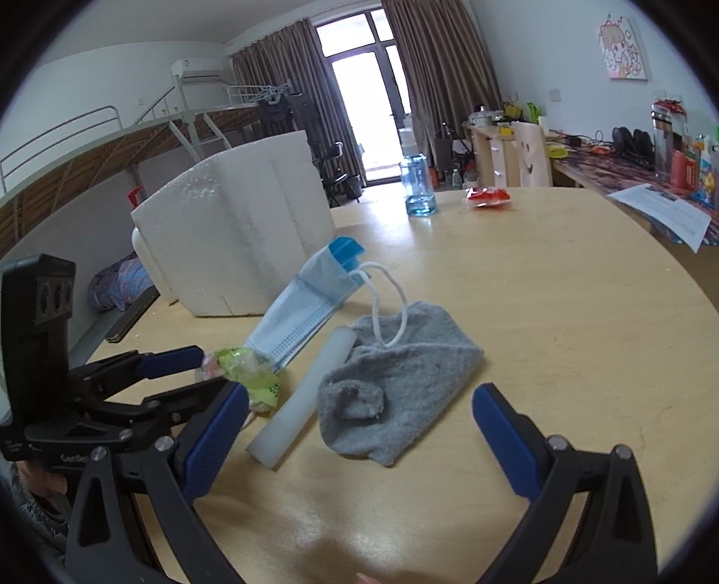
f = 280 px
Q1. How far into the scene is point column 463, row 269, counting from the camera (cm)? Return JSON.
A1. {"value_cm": 24.7}

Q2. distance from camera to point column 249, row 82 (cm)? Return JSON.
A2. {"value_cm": 274.3}

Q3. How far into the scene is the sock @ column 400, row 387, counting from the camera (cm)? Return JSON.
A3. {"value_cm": 14.6}

